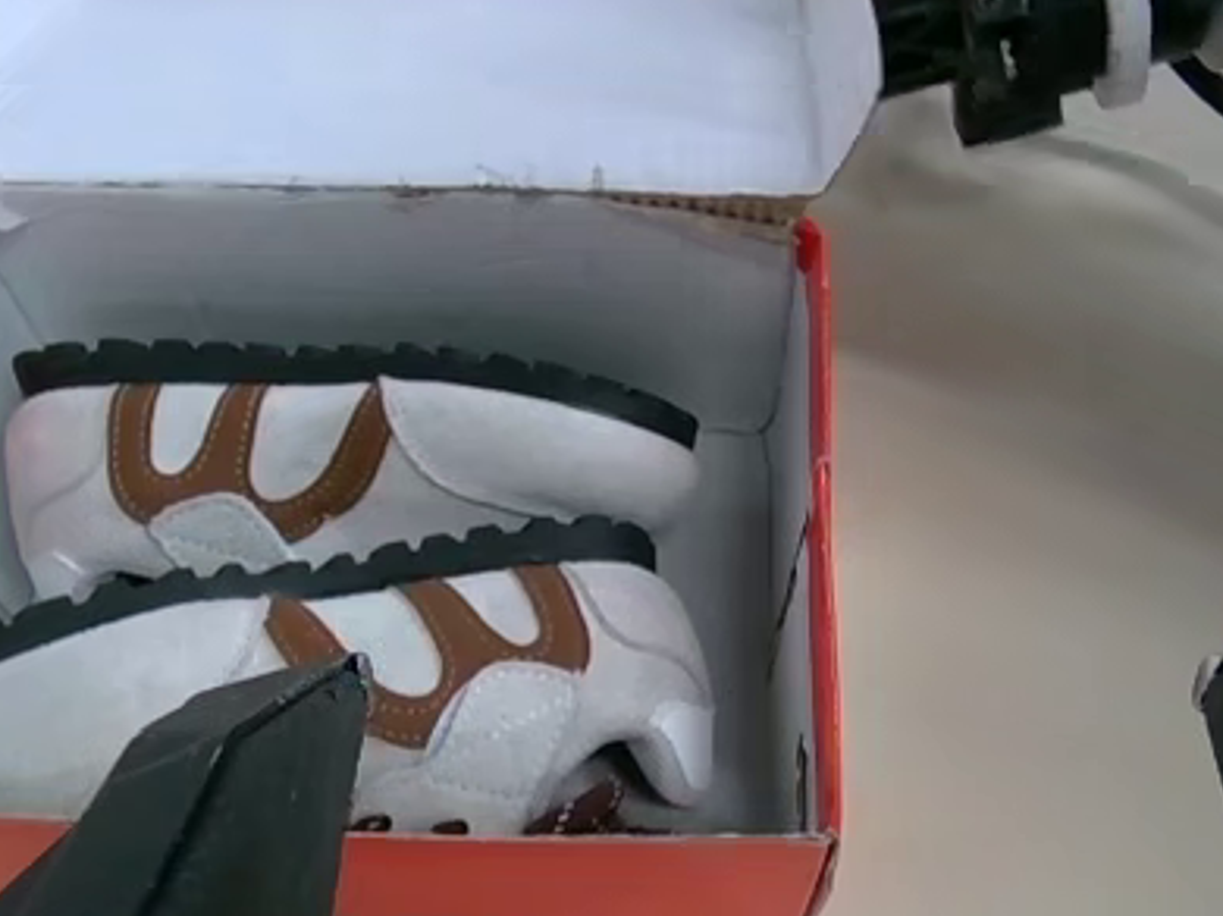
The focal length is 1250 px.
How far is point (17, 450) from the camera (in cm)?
26.4
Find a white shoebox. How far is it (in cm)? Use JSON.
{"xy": [481, 136], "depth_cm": 26.3}
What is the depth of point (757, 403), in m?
0.302
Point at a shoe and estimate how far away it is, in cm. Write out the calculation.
Pixel: (167, 456)
Endpoints: (7, 477), (667, 402)
Apparent size = √((667 − 7)² + (477 − 402)²) = 664 px
Real size ≈ 14.3 cm
Distance from the camera = focal length × real size / apparent size = 1250 × 14.3 / 664 = 26.9 cm
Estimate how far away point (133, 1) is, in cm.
29.4
